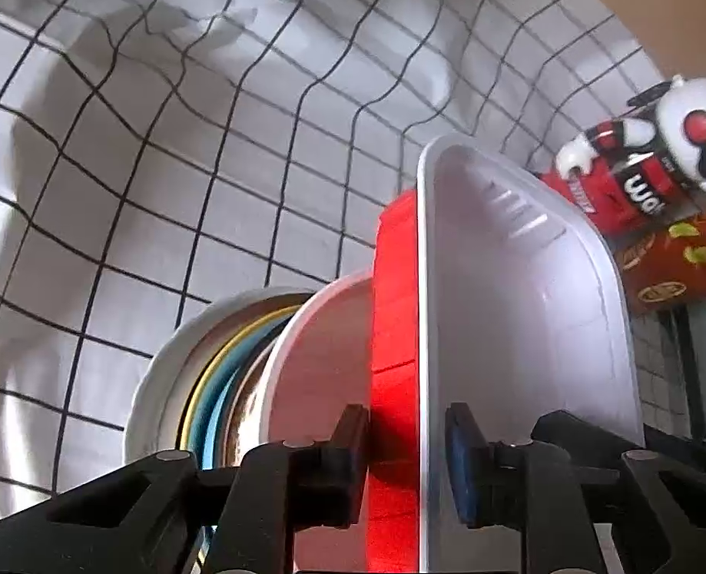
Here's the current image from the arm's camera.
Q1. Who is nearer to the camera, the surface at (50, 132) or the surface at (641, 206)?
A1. surface at (50, 132)

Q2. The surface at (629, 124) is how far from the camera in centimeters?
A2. 41.2

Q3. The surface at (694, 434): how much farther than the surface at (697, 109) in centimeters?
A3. 19.0

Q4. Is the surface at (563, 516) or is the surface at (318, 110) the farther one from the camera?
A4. surface at (318, 110)

